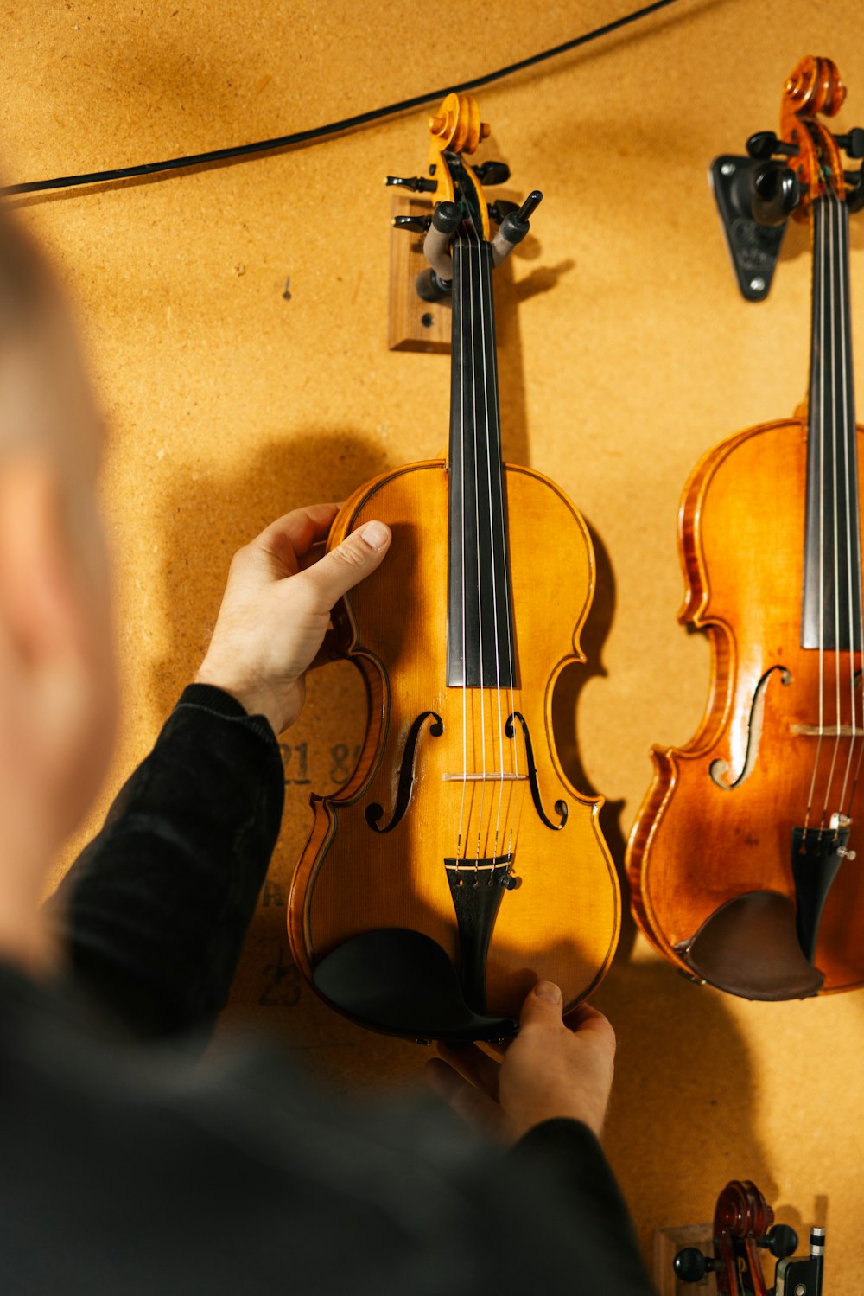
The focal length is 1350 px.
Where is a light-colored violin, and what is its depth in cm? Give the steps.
Location: (457, 698)
Edge pixels: (451, 1034), (477, 108)
Span in pixels = sqrt((477 - 451)^2 + (1034 - 108)^2) = 926 px
Actual span: about 57.7 cm
Depth = focal length * actual span / span in pixels = 1350 * 57.7 / 926 = 84.1 cm
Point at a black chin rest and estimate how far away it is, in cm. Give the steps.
Location: (403, 986)
Edge pixels: (326, 955), (514, 1033)
Span in pixels = sqrt((514 - 326)^2 + (1033 - 955)^2) = 204 px
Actual span: about 12.0 cm
Depth = focal length * actual span / span in pixels = 1350 * 12.0 / 204 = 79.4 cm
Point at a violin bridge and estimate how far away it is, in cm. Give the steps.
Location: (485, 778)
Edge pixels: (441, 778), (527, 776)
Span in pixels = sqrt((527 - 441)^2 + (778 - 776)^2) = 86 px
Actual span: about 5.4 cm
Depth = focal length * actual span / span in pixels = 1350 * 5.4 / 86 = 84.8 cm
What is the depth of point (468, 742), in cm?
83.4
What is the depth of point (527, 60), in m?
1.006
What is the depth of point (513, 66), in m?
1.001
